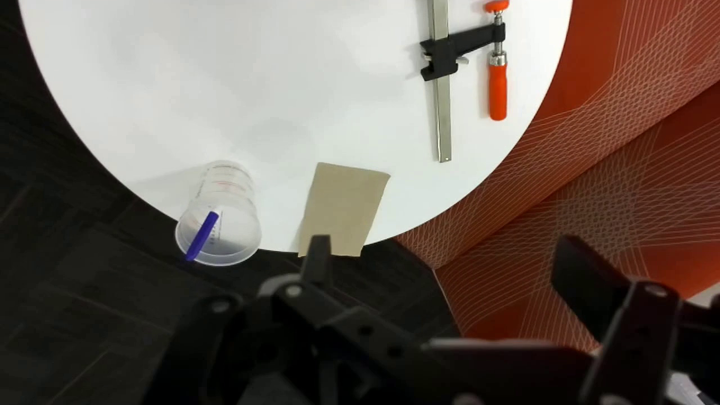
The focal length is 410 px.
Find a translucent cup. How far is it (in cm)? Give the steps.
Position in the image: (226, 193)
Edge pixels: (204, 263), (247, 173)
Size in pixels = √((247 - 204)² + (263 - 173)²) = 100 px
Actual size ≈ 12.4 cm
Distance from the camera = focal length · actual size / size in pixels = 410 · 12.4 / 100 = 50.8 cm
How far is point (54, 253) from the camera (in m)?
1.440
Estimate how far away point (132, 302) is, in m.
1.646
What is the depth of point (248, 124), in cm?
51.1
